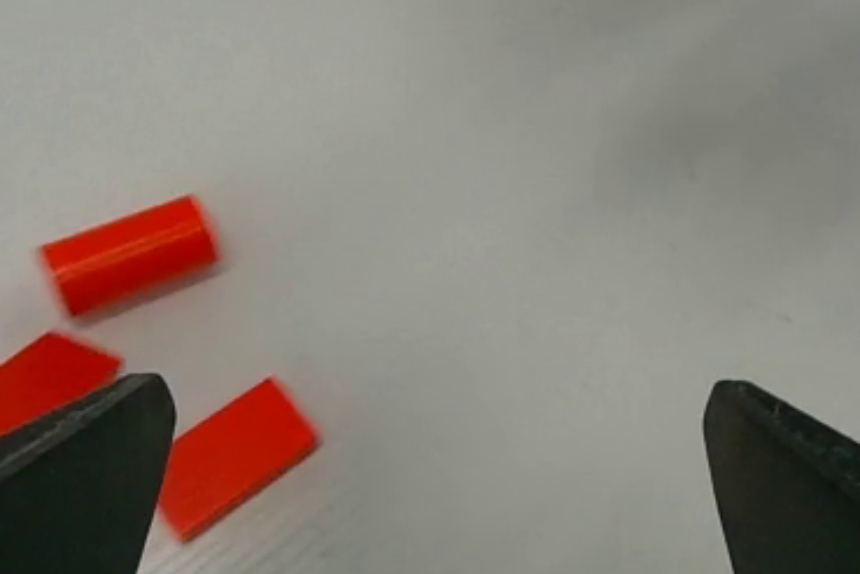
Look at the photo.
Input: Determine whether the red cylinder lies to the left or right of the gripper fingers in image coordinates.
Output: left
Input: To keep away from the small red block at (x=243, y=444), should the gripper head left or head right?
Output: right
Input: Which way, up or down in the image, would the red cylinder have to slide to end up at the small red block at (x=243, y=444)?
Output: down
